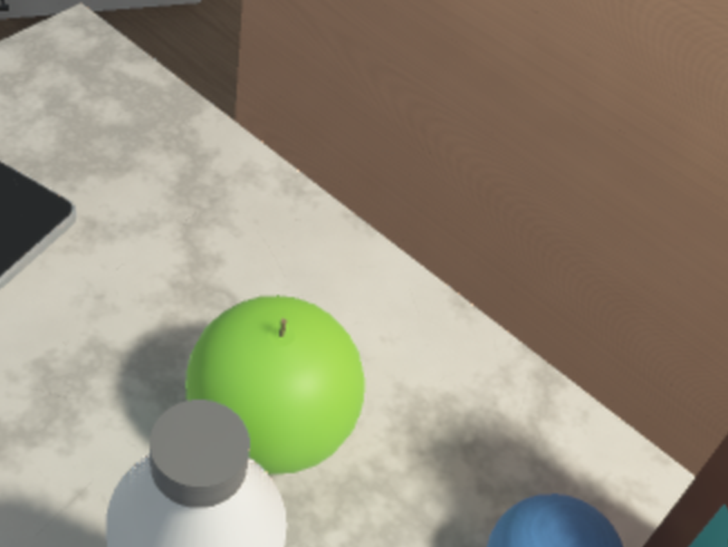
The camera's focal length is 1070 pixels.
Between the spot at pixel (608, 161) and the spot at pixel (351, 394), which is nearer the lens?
The spot at pixel (351, 394) is closest.
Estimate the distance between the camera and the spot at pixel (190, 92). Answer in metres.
Roughly 0.663 m.
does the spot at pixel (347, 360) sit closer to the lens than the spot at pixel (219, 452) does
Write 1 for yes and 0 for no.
0
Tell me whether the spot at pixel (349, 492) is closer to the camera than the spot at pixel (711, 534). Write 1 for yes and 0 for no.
0
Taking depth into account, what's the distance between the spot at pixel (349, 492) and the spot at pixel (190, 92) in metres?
About 0.289 m, straight-line.
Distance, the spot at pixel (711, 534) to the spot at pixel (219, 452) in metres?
0.213 m or so.
